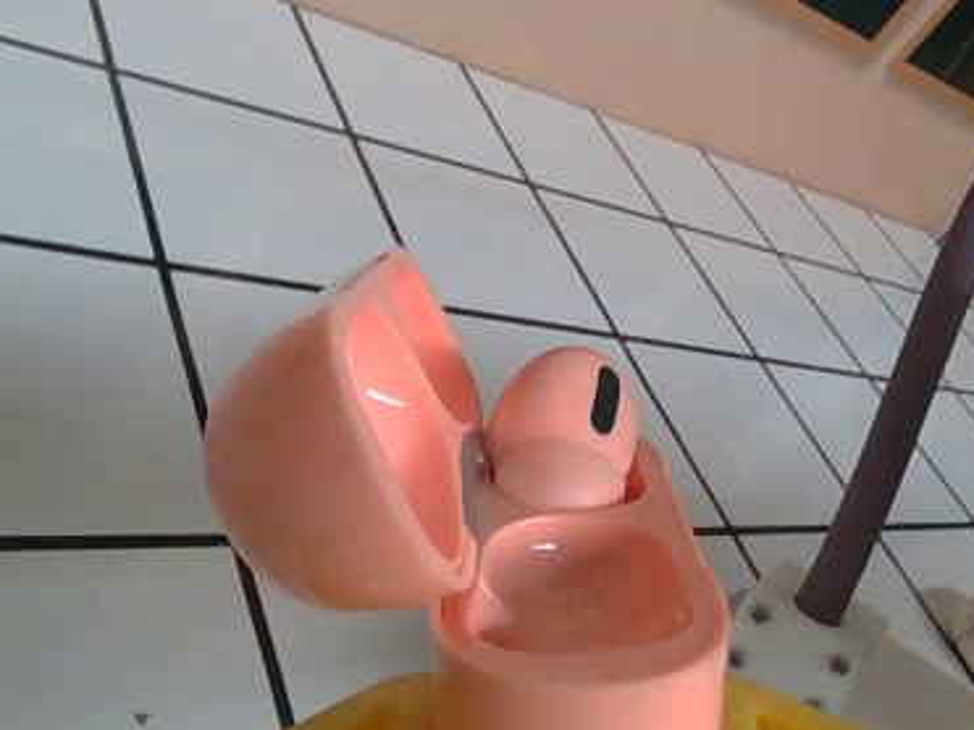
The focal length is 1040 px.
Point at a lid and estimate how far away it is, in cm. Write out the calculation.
Pixel: (339, 429)
Endpoints: (296, 322), (409, 605)
Apparent span = √((409 - 296)² + (605 - 322)²) = 305 px
Actual span ≈ 2.1 cm
Depth = focal length × actual span / apparent span = 1040 × 2.1 / 305 = 7.2 cm
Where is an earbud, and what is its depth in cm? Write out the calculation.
Pixel: (565, 416)
Endpoints: (489, 428), (636, 428)
Apparent span = 636 - 489 = 147 px
Actual span ≈ 1.4 cm
Depth = focal length × actual span / apparent span = 1040 × 1.4 / 147 = 9.9 cm
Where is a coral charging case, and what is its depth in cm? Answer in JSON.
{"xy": [578, 621], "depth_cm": 7.9}
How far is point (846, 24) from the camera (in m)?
0.654
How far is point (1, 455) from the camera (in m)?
0.240
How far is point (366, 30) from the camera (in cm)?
51.7
